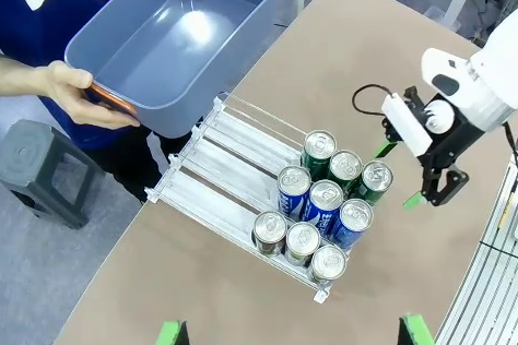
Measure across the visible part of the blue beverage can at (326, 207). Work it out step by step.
Real span ≈ 4.5 cm
Opposite edges: (308, 199), (337, 212)
Span in the image = √((337 − 308)² + (212 − 199)²) = 32 px
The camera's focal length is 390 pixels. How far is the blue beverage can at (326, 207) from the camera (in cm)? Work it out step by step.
Depth = focal length × real span / span in the image = 390 × 4.5 / 32 = 54.8 cm
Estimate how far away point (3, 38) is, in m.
0.452
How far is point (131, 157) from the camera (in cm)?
92.0
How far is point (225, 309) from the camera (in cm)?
66.7
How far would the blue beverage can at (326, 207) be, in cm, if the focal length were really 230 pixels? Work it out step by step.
Depth = focal length × real span / span in the image = 230 × 4.5 / 32 = 32.3 cm
